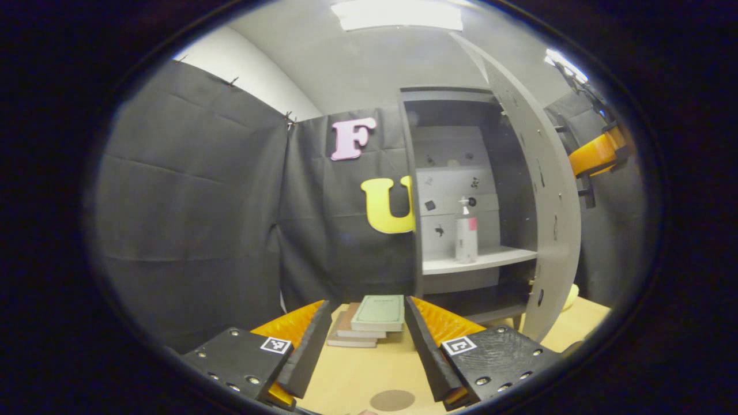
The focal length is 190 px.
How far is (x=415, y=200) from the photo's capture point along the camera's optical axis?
0.463 m

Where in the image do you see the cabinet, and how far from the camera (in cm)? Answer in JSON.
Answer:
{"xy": [450, 191], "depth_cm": 74.1}

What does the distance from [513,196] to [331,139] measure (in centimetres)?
109.2

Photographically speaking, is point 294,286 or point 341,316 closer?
point 341,316

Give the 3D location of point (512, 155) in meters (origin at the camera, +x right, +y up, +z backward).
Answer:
(0.515, 0.220, -0.480)

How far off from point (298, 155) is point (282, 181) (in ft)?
0.753

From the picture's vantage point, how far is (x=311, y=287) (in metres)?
0.973

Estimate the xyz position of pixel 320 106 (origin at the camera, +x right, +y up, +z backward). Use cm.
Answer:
(-77.9, 192.9, -251.4)

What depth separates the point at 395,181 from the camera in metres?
0.972

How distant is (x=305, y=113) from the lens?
2158 mm

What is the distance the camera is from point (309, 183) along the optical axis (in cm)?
107.5

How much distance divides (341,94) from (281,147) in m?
1.847

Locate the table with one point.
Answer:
(369,374)

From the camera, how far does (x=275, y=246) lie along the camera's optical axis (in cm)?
98.3

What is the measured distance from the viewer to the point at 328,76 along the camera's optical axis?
1808mm

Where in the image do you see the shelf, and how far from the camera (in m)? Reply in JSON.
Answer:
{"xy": [490, 259], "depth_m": 0.451}

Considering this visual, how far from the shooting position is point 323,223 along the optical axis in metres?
1.010

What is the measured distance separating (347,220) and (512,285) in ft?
2.856

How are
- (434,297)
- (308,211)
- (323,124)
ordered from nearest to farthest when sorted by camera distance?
(434,297), (308,211), (323,124)

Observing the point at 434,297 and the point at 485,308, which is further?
the point at 434,297
